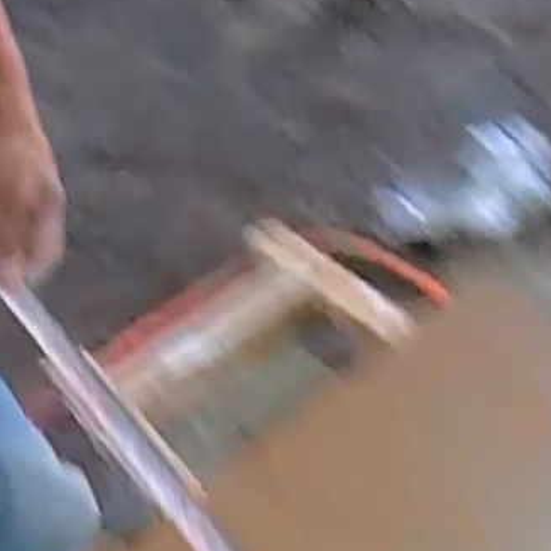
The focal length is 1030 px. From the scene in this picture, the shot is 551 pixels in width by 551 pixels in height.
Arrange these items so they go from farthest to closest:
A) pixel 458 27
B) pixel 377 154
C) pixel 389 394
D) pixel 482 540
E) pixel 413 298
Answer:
pixel 458 27
pixel 377 154
pixel 413 298
pixel 389 394
pixel 482 540

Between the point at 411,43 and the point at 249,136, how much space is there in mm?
331

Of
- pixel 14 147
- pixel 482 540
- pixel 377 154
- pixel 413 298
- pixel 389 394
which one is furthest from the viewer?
pixel 377 154

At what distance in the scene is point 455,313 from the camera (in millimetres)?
1412

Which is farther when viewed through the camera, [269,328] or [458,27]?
[458,27]

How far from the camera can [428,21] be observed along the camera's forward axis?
6.020 ft

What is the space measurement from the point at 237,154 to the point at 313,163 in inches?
5.64

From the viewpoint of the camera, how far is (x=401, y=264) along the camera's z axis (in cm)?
149.9

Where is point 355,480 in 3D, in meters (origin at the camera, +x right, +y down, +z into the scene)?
(0.099, 0.252, 1.252)

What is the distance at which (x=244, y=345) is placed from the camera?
1356mm

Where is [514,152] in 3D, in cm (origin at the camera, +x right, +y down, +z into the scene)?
(36.7, -18.8, 155.8)

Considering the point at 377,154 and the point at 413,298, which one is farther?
the point at 377,154

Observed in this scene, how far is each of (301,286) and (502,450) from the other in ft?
1.137

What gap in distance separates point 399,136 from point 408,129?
1.9 centimetres

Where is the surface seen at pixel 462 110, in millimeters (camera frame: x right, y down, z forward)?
(300, -264, 1634)

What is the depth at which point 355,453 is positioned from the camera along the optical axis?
4.179 feet

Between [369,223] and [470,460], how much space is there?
1.388 ft

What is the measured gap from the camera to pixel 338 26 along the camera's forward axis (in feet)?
6.031

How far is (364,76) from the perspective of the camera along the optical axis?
1.750 metres

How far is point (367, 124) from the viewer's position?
1.685 meters

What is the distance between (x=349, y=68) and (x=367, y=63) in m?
0.034

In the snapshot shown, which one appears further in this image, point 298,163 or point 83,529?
point 298,163

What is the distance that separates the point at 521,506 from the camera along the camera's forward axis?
4.030ft
